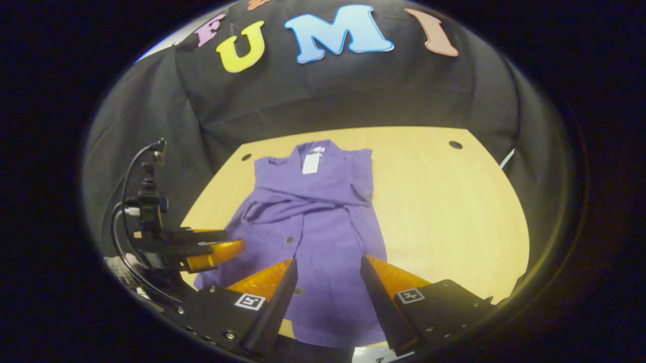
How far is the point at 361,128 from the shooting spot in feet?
2.023

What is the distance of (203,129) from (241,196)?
0.761 metres

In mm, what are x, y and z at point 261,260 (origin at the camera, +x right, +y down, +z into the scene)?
(-120, 163, 263)

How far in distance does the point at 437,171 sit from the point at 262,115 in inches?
29.46

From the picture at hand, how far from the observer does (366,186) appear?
32.7 centimetres

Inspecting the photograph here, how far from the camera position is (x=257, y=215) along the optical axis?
335 mm

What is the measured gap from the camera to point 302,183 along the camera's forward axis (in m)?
0.372

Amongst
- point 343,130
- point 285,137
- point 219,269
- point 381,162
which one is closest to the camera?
point 219,269

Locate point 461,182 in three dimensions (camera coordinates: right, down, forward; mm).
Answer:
(354, -9, 309)

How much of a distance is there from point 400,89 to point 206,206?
2.776 feet

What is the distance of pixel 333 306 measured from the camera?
18.1cm

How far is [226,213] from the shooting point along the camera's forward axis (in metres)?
0.411

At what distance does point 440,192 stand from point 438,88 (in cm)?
47.0

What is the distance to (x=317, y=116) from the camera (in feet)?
2.027

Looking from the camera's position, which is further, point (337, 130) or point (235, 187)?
point (337, 130)

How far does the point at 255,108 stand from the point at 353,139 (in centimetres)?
48.9

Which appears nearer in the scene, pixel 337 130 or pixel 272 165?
pixel 272 165

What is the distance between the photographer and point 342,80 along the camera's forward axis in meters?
0.469

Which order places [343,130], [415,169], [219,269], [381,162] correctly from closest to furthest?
[219,269] → [415,169] → [381,162] → [343,130]

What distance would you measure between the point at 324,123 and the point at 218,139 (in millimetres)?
683

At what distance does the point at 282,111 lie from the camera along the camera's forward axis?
62.8 cm

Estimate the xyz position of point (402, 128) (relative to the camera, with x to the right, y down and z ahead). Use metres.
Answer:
(0.317, -0.262, 0.560)

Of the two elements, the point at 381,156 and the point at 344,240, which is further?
the point at 381,156
